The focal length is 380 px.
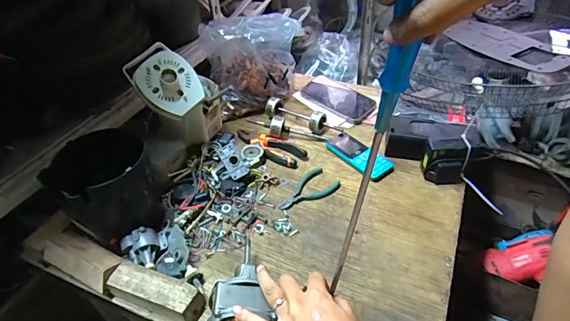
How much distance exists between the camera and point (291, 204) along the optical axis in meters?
0.641

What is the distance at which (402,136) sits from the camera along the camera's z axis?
2.244 ft

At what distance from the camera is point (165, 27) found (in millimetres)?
848

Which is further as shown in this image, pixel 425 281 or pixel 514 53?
pixel 514 53

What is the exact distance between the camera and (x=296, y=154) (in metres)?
0.728

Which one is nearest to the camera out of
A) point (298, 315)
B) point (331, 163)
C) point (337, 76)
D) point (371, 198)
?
point (298, 315)

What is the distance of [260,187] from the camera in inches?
26.52

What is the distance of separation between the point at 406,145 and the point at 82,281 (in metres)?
0.562

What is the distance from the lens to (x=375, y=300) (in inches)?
20.41

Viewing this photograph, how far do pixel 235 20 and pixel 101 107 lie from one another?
0.294 metres

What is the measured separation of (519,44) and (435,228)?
48.8cm

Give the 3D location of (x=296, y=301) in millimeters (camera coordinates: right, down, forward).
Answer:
(13, 154, 420)

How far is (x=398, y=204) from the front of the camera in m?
0.635

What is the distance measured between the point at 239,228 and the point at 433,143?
0.348 m

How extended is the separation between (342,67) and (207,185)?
582 millimetres

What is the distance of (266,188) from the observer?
2.209ft

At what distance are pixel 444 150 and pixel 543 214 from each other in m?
0.373

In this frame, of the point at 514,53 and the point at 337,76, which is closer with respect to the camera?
the point at 514,53

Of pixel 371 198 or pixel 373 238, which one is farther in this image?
pixel 371 198

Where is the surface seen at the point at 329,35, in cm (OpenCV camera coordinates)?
(12.8, -36.0, 110.8)

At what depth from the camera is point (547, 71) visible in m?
0.733

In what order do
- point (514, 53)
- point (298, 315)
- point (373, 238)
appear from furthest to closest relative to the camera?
point (514, 53)
point (373, 238)
point (298, 315)

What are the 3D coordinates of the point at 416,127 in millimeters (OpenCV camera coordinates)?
(238, -60, 695)
